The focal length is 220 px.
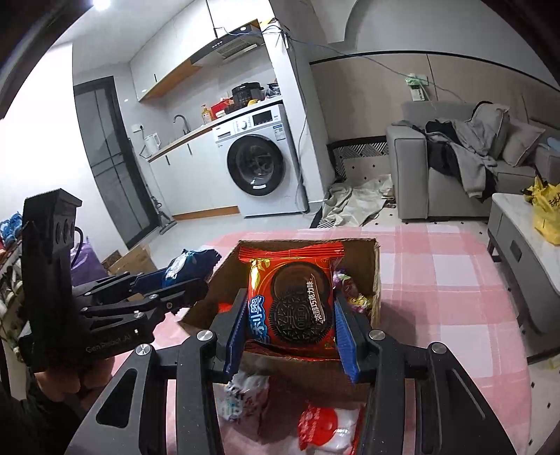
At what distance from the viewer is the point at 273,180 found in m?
1.86

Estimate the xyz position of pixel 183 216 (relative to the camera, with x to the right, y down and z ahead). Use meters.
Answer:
(-1.604, -0.376, 2.952)

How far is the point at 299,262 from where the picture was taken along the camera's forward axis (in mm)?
114

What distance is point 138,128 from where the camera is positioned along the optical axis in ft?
7.40

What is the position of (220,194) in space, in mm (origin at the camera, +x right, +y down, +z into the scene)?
(-840, -575, 2460)

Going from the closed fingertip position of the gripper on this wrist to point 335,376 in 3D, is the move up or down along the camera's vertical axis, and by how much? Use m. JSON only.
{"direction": "down", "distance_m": 0.085}

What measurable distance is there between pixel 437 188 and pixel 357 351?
1.49m

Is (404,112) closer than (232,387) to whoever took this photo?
No

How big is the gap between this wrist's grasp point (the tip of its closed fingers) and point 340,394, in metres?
0.16

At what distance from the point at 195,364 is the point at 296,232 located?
2.021 ft

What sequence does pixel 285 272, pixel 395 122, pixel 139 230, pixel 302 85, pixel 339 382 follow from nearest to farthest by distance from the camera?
pixel 285 272
pixel 339 382
pixel 302 85
pixel 395 122
pixel 139 230

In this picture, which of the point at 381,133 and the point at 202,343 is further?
the point at 381,133

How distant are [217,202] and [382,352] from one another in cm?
270.5

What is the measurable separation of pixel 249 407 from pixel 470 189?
158.0cm

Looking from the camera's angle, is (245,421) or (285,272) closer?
(285,272)

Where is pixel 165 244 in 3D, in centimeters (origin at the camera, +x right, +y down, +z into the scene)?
(-156.8, 3.9, 239.5)

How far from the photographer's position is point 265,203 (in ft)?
6.96

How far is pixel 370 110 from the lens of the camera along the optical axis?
1984mm

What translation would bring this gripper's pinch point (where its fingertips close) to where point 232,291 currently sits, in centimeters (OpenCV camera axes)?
(-9.5, 4.5, 20.7)

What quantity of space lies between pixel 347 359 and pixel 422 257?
41.3cm

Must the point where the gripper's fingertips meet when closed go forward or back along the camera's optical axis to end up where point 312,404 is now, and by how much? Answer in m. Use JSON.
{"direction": "forward", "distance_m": 0.073}

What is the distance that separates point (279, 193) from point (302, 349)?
6.376ft

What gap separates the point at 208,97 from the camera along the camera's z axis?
2319 millimetres

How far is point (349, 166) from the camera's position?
238.9 centimetres

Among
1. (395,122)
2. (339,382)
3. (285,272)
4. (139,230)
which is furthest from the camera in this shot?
(139,230)

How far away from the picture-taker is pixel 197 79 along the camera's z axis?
219.6 centimetres

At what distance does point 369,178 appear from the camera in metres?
2.37
